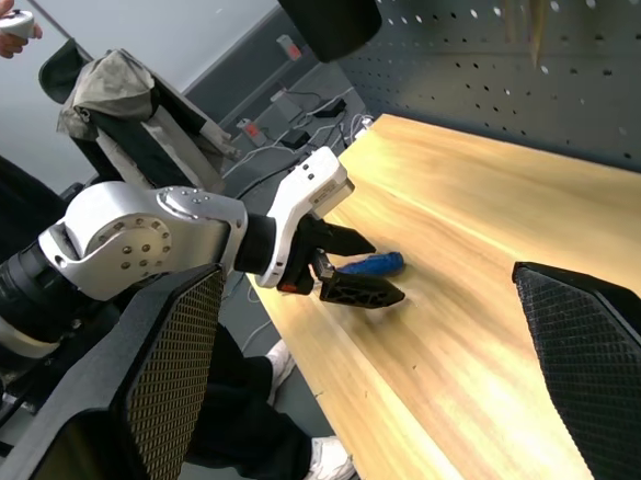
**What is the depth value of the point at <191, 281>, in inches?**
3.4 in

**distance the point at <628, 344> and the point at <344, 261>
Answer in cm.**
36.3 cm

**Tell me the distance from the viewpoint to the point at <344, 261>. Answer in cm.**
42.7 cm

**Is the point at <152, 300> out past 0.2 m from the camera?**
no

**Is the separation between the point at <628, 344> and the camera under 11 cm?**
yes

